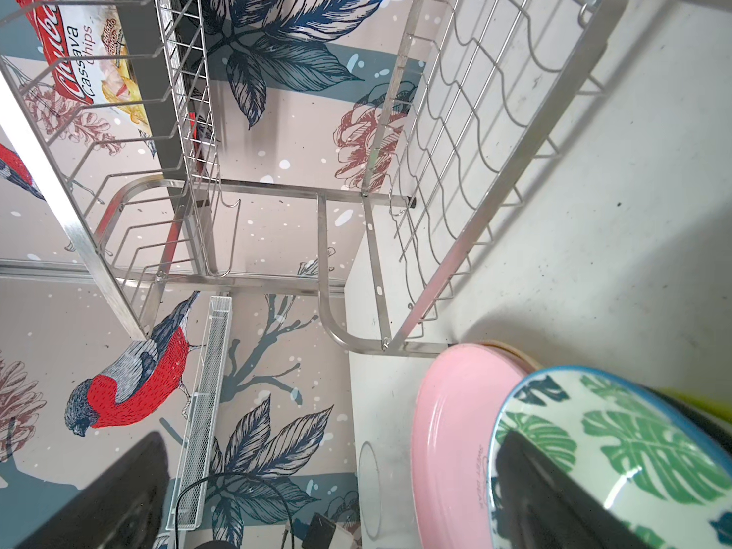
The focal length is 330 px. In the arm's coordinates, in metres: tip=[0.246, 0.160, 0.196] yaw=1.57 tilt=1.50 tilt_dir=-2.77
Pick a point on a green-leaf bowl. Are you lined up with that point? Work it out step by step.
Green-leaf bowl: at (642, 444)
Going straight down, the gripper lands at: (697, 463)
Offset right in the picture ≈ -0.016 m
Offset up in the picture ≈ 0.009 m
Picture right, in the arm's axes = (cos(yaw), sin(yaw)) = (cos(1.57), sin(1.57)) = (0.001, 1.000)
Picture up, in the arm's axes = (-sin(yaw), cos(yaw)) = (-1.000, 0.001)
Move = offset right · picture right + offset up · picture up = -0.016 · (0.001, 1.000) + 0.009 · (-1.000, 0.001) = (-0.009, -0.016) m
Goal = tip + move = (0.246, 0.160) + (-0.009, -0.016) = (0.237, 0.144) m
Length of the move = √((-0.009)² + (-0.016)²) = 0.018 m
Lined up (within 0.02 m)? 0.018 < 0.02, so yes
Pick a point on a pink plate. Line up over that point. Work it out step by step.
Pink plate: at (451, 428)
Going straight down, the gripper lands at: (697, 463)
Offset right in the picture ≈ -0.209 m
Offset up in the picture ≈ 0.070 m
Picture right, in the arm's axes = (cos(yaw), sin(yaw)) = (cos(1.57), sin(1.57)) = (0.001, 1.000)
Picture up, in the arm's axes = (-sin(yaw), cos(yaw)) = (-1.000, 0.001)
Move = offset right · picture right + offset up · picture up = -0.209 · (0.001, 1.000) + 0.070 · (-1.000, 0.001) = (-0.070, -0.209) m
Goal = tip + move = (0.246, 0.160) + (-0.070, -0.209) = (0.176, -0.049) m
Length of the move = √((-0.070)² + (-0.209)²) = 0.220 m
Lined up to begin with (within 0.02 m)? 0.220 ≥ 0.02, so no
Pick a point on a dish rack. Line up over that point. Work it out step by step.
Dish rack: at (451, 134)
Going straight down, the gripper lands at: (697, 463)
Offset right in the picture ≈ -0.081 m
Offset up in the picture ≈ 0.355 m
Picture right, in the arm's axes = (cos(yaw), sin(yaw)) = (cos(1.57), sin(1.57)) = (0.001, 1.000)
Picture up, in the arm's axes = (-sin(yaw), cos(yaw)) = (-1.000, 0.001)
Move = offset right · picture right + offset up · picture up = -0.081 · (0.001, 1.000) + 0.355 · (-1.000, 0.001) = (-0.355, -0.081) m
Goal = tip + move = (0.246, 0.160) + (-0.355, -0.081) = (-0.109, 0.079) m
Length of the move = √((-0.355)² + (-0.081)²) = 0.364 m
Lined up to begin with (within 0.02 m)? 0.364 ≥ 0.02, so no
